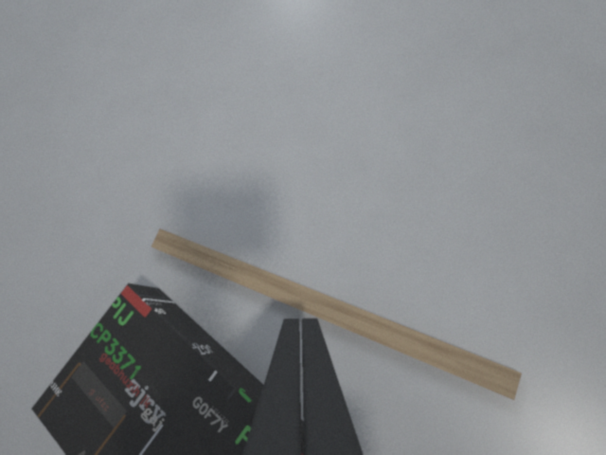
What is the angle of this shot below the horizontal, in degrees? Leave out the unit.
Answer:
70
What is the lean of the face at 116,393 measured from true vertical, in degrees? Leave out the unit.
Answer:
90
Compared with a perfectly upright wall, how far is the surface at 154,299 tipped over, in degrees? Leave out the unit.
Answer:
0
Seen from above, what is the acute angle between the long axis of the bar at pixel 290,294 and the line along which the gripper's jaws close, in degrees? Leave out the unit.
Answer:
23
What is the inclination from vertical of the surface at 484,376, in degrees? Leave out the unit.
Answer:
90
